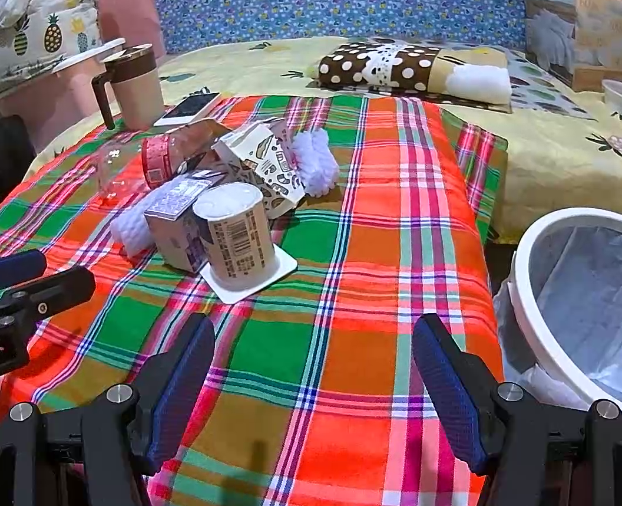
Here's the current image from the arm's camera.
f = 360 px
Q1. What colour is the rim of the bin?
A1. White

Q2. distance from camera to the spot at (155, 485) (mm)?
A2. 101

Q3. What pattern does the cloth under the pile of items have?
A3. The cloth has a plaid pattern of crossing stripes and blocks.

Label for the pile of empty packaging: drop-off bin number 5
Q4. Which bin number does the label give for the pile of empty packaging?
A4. The label gives bin number 5.

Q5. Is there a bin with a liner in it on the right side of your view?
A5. Yes, a bin with a liner is on the right.

